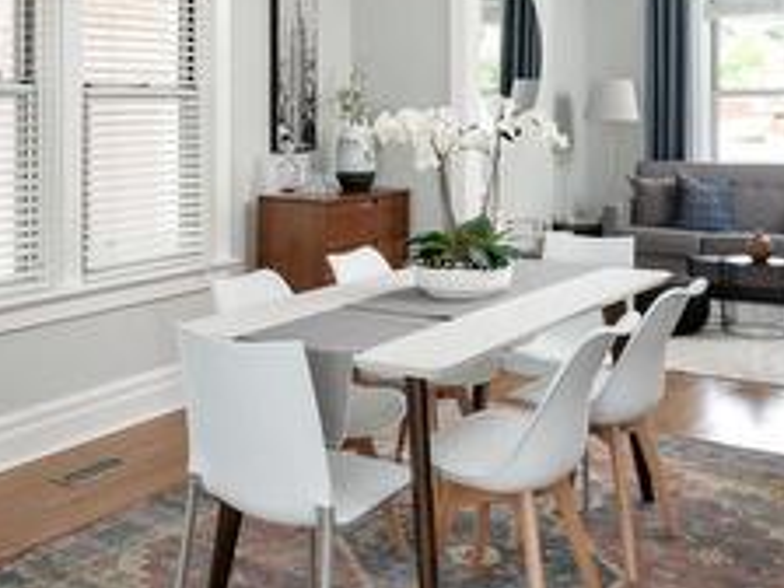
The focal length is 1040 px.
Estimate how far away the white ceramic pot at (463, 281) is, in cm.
317.8
